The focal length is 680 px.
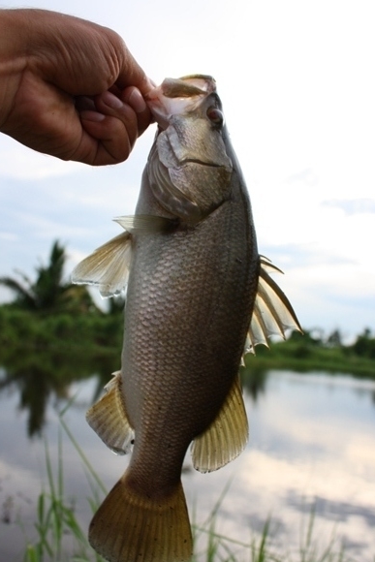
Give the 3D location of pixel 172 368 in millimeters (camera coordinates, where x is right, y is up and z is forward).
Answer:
(-41, -250, 1941)

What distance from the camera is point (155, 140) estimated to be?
7.23 ft

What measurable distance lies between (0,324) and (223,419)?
105 ft

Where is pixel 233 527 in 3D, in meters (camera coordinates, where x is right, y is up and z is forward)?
(0.61, -3.33, 9.18)

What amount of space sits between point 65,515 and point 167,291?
3.56 meters

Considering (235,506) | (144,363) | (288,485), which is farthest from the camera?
(288,485)

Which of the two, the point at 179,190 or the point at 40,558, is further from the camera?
the point at 40,558

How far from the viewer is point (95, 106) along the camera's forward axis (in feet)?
8.57

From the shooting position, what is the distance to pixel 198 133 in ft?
7.15

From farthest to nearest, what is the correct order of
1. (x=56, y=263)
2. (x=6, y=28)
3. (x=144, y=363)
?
(x=56, y=263) > (x=6, y=28) > (x=144, y=363)

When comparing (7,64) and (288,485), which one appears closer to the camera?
(7,64)

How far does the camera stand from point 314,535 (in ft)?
29.7

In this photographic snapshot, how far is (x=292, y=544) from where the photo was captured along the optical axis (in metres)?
8.51

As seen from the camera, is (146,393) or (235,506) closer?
(146,393)

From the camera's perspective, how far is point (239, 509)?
10.3 m

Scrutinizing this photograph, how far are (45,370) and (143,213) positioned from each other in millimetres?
24662

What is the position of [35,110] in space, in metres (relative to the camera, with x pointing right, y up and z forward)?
(-0.55, 0.62, 2.48)

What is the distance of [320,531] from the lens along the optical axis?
9.43 metres

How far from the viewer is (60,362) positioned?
2967 centimetres

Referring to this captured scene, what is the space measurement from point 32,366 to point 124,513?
25561 mm

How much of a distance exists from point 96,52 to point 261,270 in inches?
38.2

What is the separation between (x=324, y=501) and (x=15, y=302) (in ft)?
89.0

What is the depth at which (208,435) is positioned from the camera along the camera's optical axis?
2071 mm
